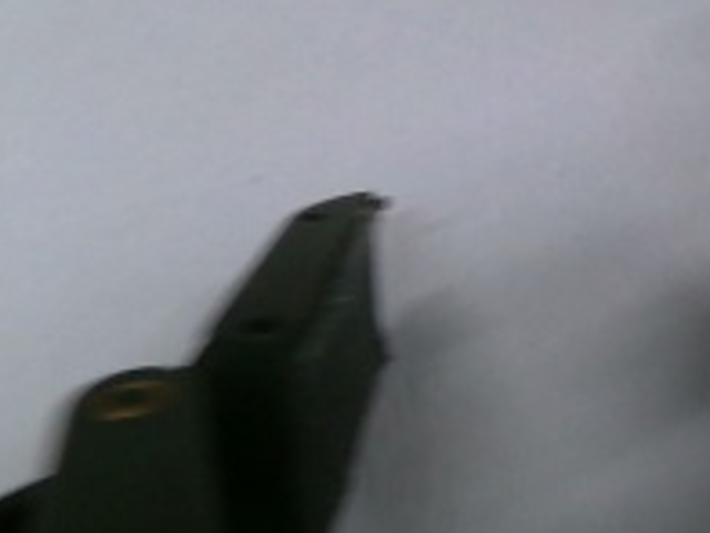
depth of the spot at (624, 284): 4.6 in.
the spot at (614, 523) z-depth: 4.0 in.
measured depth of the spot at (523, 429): 4.3 in.
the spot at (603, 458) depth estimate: 4.2 in.
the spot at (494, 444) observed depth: 4.3 in.
